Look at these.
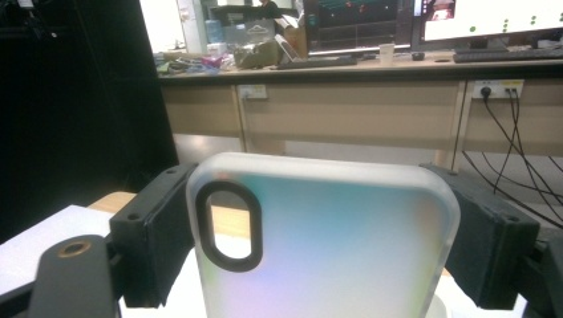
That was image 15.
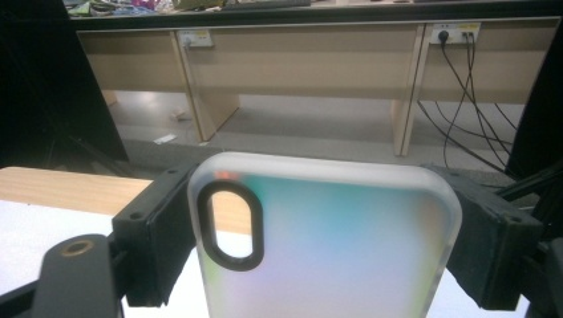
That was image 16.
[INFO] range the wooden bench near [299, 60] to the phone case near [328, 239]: 144 cm
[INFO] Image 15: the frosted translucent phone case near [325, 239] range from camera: 8 cm
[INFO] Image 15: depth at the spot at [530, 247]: 7 cm
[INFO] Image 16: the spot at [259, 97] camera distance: 241 cm
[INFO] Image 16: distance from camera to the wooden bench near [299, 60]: 142 cm
